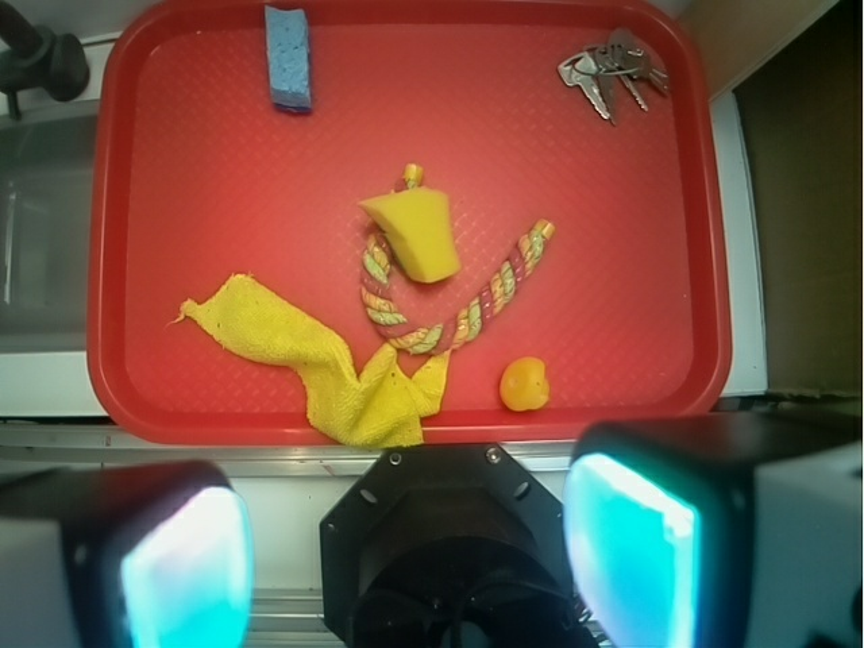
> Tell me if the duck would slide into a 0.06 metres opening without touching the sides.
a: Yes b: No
a
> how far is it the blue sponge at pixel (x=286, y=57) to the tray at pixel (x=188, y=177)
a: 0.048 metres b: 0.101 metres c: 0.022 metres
b
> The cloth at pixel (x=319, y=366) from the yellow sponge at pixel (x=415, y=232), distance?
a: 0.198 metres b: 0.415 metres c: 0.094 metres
c
